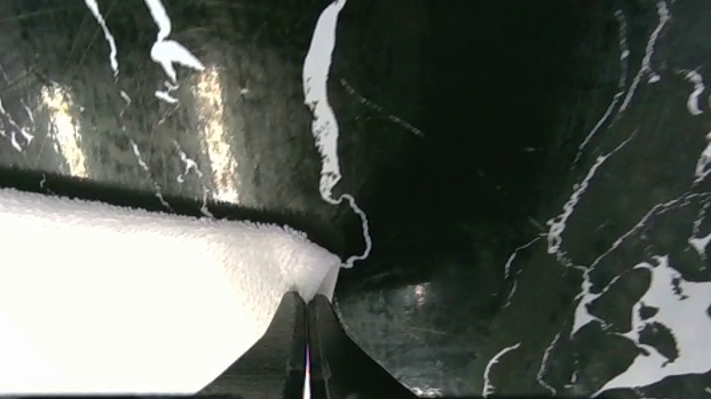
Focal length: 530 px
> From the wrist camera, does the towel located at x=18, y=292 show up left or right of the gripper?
left
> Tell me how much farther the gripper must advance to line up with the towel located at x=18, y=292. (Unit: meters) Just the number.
0.014
